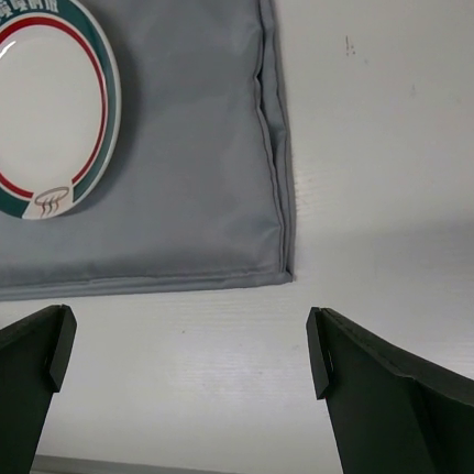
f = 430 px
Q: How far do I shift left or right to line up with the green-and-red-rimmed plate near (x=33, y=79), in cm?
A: Roughly 15.5 centimetres left for the green-and-red-rimmed plate near (x=33, y=79).
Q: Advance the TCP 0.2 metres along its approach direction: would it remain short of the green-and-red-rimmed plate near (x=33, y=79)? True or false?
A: true
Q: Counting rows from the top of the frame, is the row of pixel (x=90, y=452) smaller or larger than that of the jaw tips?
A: The row number is larger for pixel (x=90, y=452).
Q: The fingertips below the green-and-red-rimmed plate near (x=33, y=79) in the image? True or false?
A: True.
